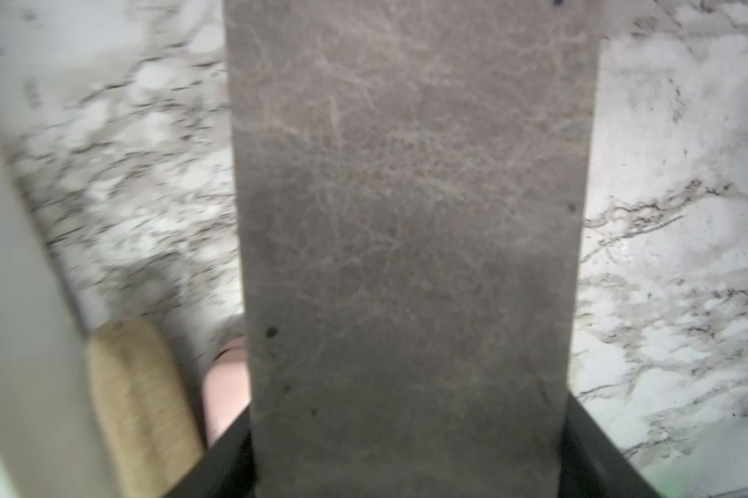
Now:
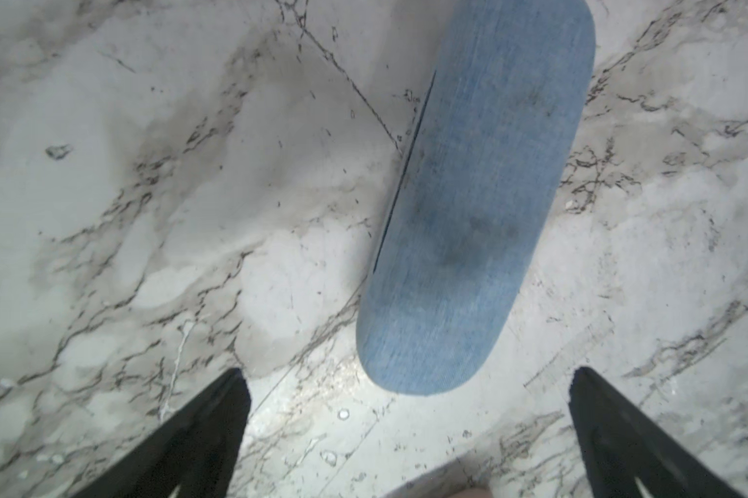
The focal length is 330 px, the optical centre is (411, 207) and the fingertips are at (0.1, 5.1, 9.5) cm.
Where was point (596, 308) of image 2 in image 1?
[550, 146]
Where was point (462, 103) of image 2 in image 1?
out of view
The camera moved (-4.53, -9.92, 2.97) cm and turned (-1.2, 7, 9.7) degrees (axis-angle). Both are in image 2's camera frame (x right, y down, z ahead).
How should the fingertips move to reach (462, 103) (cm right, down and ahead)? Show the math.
Same point in image 1: out of view, so can't triangulate
Estimated depth ≈ 10.8 cm
Right of the camera ≈ 1.7 cm
Down from the camera ≈ -3.2 cm
From the fingertips = (right, down, depth) - fingertips = (1.7, -3.2, 10.8) - (0.1, 5.1, 9.5) = (1.6, -8.3, 1.3) cm
Between the fingers? no
